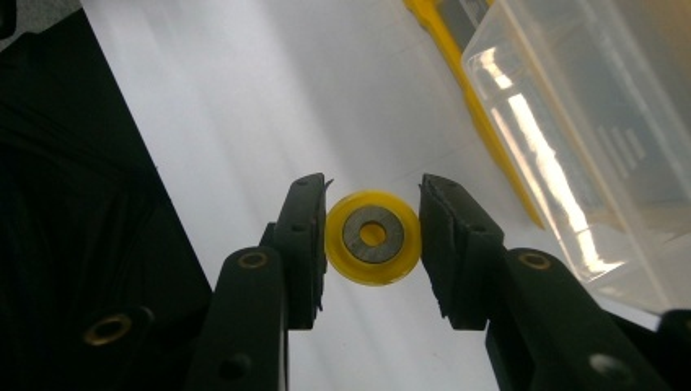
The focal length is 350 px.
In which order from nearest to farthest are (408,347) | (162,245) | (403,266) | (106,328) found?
(106,328), (403,266), (408,347), (162,245)

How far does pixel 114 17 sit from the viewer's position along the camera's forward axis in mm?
377

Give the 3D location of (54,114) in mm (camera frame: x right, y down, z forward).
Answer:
(-345, -98, 418)

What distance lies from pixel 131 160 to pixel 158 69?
12.8 cm

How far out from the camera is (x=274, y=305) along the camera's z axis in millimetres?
62

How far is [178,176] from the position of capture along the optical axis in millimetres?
365

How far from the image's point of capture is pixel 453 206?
0.09m

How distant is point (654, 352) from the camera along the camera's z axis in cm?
6.0

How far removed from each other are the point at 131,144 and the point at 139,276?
161mm

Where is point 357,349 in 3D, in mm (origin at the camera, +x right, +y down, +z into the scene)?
(14, 154, 356)

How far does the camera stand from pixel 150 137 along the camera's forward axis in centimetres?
36.8

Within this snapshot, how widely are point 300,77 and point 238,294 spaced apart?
0.34 metres

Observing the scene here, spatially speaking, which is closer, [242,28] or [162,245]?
[242,28]

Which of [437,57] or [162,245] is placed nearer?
[437,57]

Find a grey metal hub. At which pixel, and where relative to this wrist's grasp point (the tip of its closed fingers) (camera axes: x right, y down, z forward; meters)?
(374, 237), offset (-0.001, 0.002, -0.018)

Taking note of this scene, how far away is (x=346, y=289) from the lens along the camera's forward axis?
1.180ft

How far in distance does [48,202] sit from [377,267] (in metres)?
0.46

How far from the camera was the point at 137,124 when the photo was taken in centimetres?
36.9
